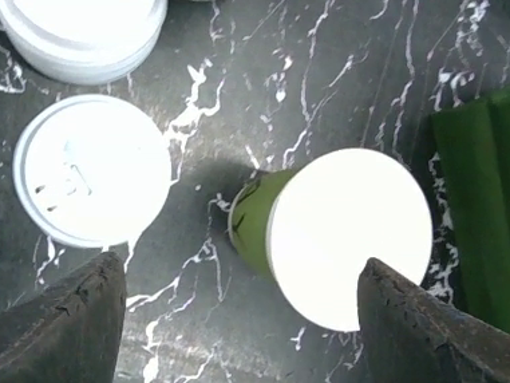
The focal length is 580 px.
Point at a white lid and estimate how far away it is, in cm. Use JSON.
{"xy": [351, 216], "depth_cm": 27.7}
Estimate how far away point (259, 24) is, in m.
0.374
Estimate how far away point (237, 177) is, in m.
0.375
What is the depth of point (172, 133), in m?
0.359
